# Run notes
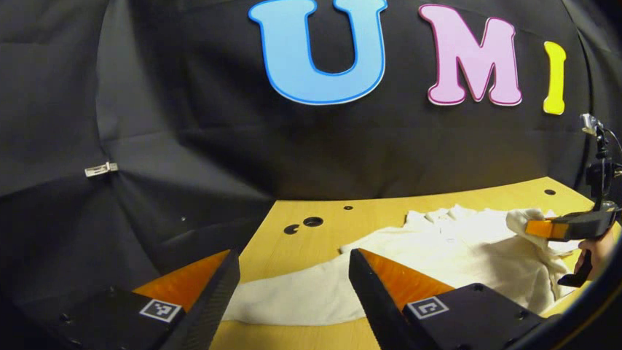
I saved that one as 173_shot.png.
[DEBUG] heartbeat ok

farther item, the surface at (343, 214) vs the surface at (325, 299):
The surface at (343, 214).
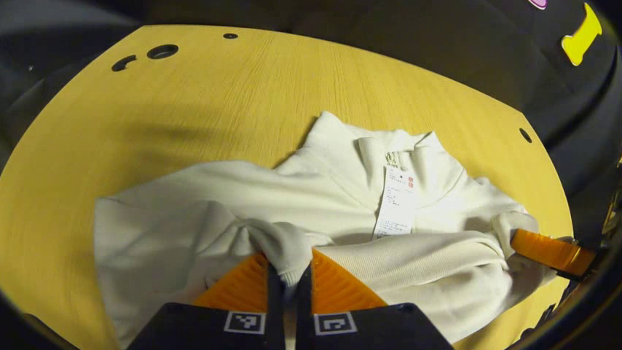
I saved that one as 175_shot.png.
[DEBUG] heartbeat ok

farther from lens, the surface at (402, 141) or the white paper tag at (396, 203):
The surface at (402, 141).
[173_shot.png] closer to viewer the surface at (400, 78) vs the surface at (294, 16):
The surface at (294, 16).
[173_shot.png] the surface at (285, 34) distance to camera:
0.445 m.
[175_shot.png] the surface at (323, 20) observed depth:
0.325 m.
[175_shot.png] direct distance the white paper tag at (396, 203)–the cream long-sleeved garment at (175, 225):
0.186 m.
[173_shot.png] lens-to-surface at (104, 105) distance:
0.412 m.
